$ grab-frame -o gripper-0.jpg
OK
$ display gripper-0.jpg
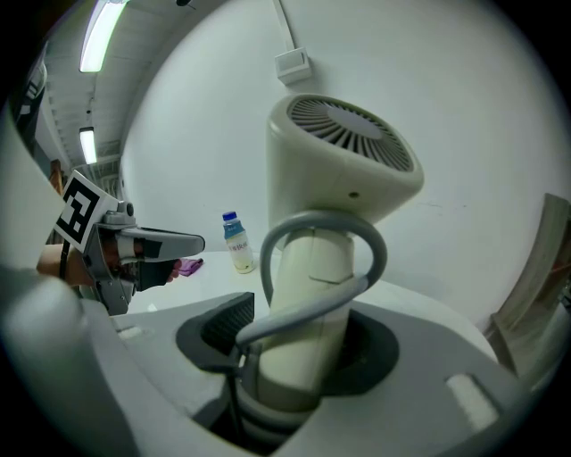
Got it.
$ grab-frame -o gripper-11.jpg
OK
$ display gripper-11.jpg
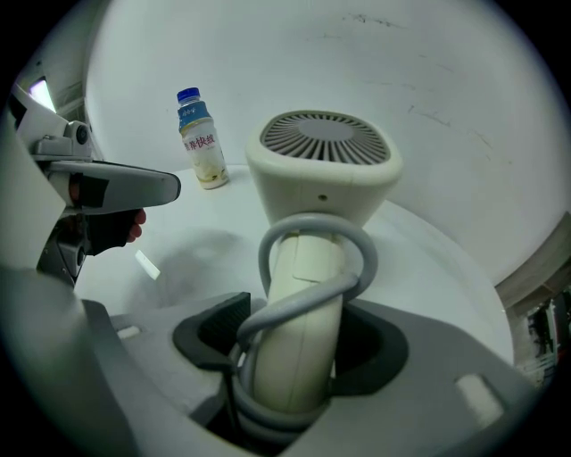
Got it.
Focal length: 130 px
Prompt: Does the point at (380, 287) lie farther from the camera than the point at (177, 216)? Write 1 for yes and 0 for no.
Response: 0

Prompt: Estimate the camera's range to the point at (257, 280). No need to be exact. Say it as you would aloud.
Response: Thirteen centimetres

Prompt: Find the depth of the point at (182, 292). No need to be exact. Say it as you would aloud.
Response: Twelve centimetres

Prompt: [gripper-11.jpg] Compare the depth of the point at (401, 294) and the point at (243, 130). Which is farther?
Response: The point at (243, 130)

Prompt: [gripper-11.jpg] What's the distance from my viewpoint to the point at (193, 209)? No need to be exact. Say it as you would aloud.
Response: Twenty-two centimetres

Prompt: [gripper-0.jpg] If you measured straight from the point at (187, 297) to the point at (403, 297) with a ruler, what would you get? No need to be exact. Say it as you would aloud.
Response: Fifty-eight centimetres

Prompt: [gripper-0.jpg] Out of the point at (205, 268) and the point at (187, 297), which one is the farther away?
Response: The point at (205, 268)

